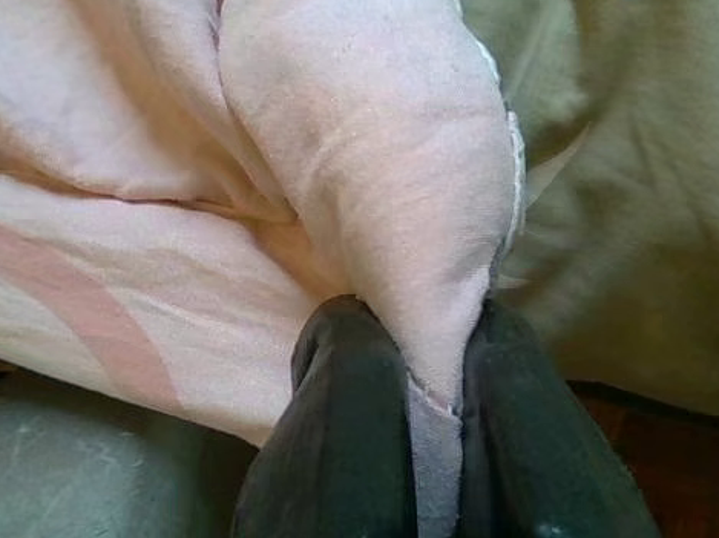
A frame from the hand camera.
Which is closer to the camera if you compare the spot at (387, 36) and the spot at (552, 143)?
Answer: the spot at (387, 36)
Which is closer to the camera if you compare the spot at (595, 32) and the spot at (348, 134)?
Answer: the spot at (348, 134)
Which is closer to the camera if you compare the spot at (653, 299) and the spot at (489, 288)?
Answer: the spot at (489, 288)
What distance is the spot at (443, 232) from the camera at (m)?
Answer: 0.08 m
